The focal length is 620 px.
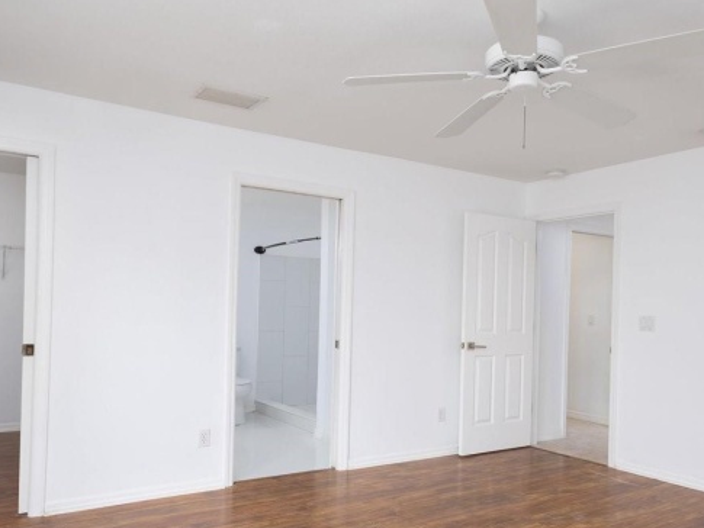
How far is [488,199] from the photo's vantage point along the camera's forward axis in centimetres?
555

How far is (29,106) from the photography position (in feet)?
12.1

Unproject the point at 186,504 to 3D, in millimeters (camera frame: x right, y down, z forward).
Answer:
(-1018, 1486, 3778)

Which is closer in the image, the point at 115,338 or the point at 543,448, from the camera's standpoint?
the point at 115,338

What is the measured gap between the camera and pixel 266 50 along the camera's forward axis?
3017mm

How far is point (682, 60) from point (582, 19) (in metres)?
0.71

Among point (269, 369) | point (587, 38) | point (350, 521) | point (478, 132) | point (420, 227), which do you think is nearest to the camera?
point (587, 38)

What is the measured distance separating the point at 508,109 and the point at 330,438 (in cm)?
296

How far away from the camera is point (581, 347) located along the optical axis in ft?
23.4

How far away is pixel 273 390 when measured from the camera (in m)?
6.95

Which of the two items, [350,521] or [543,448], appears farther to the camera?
[543,448]

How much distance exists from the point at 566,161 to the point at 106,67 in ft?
11.1

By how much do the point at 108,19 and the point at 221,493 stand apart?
9.25 ft

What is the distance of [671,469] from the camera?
441cm

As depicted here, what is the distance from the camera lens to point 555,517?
11.8 feet

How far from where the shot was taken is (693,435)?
4298 millimetres

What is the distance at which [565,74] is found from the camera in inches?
122

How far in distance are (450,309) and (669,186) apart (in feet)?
6.32

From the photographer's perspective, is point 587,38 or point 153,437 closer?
point 587,38

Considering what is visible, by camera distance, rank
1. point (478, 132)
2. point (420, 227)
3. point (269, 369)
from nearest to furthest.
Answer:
point (478, 132) → point (420, 227) → point (269, 369)

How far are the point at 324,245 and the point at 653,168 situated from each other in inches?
108

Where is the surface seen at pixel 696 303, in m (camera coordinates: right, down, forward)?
(2.48, 0.29, 4.39)

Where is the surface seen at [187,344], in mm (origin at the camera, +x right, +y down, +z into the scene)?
(-1065, 533, 4077)
